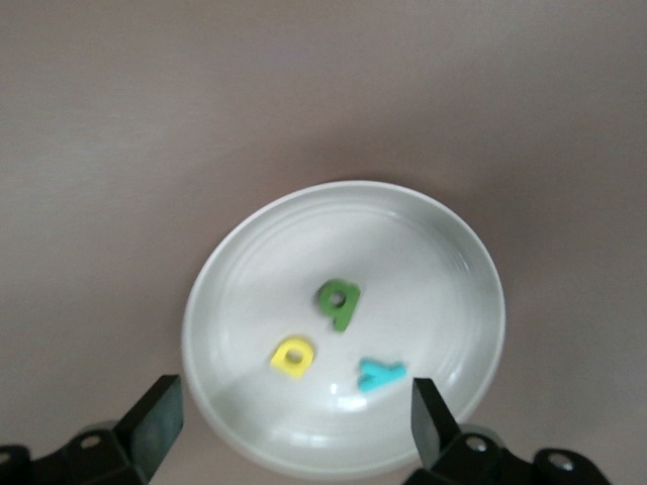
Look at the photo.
| distance camera to the beige plate seen at <425, 254> | 25 centimetres |
| depth to the spot at <603, 39> | 24 centimetres |
| lens-to-spot at <339, 428> distance | 28 centimetres |
| closest to lens, the spot at <262, 302> or the spot at <470, 455> | the spot at <470, 455> |
| nearest to cam (the spot at <159, 394>|the spot at <71, 92>) | the spot at <159, 394> |
| measured distance the spot at <159, 394> to the beige plate seen at <425, 254> | 18 centimetres |
| depth at the spot at <628, 35> | 24 centimetres |
